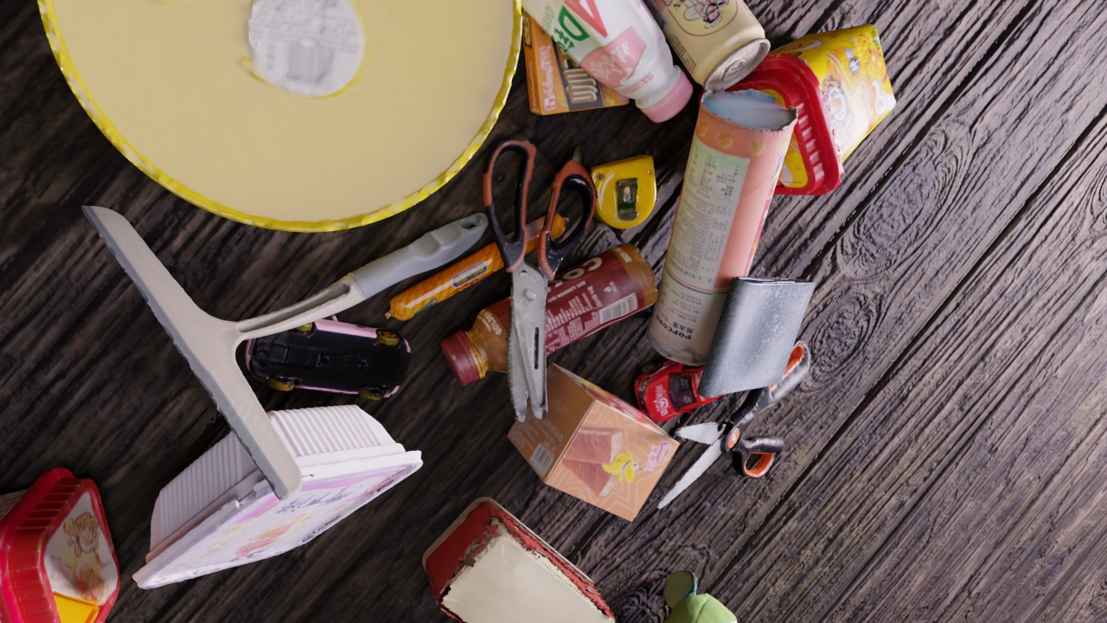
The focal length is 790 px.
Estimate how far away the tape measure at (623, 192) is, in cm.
64.6
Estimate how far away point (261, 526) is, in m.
0.514
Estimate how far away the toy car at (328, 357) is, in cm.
59.1
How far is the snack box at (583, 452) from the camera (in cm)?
66.1
